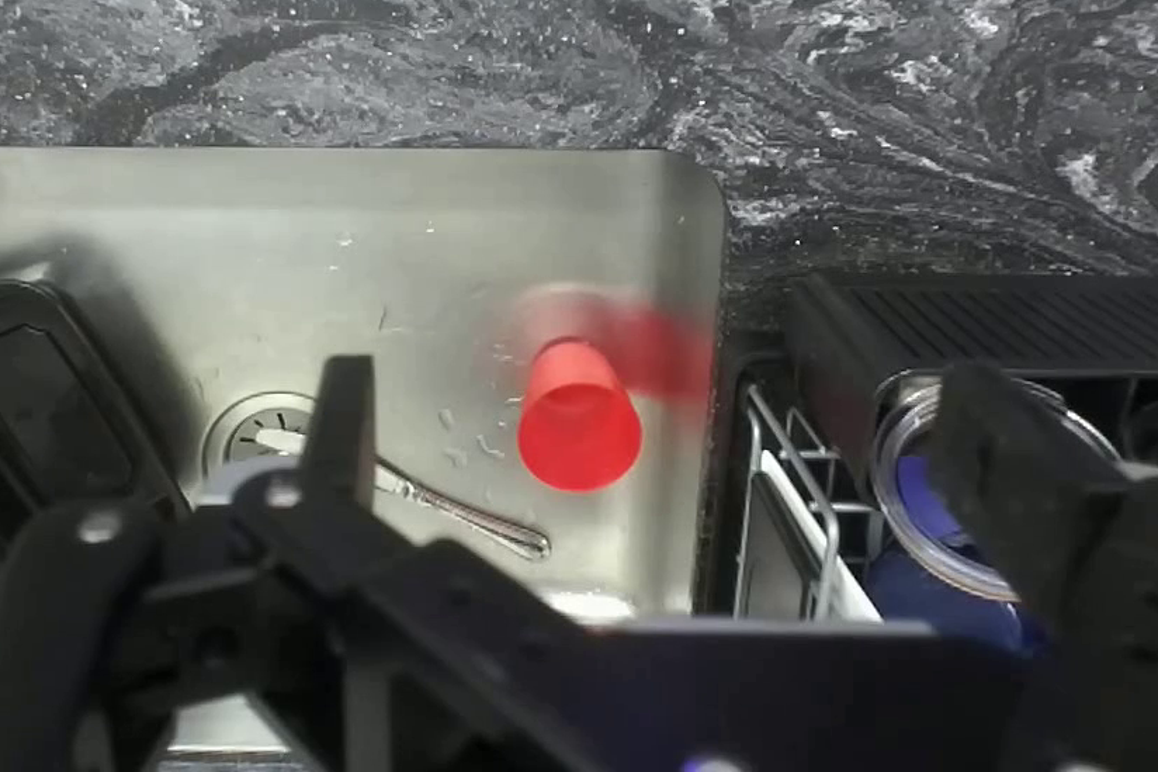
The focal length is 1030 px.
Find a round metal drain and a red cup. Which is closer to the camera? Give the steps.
Round metal drain: at (274, 411), depth ≈ 73.4 cm
Red cup: at (579, 422), depth ≈ 62.8 cm
Compare the depths: 62.8 < 73.4
Answer: red cup
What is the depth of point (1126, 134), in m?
0.504
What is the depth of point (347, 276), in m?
0.695
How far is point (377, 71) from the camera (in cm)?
49.0
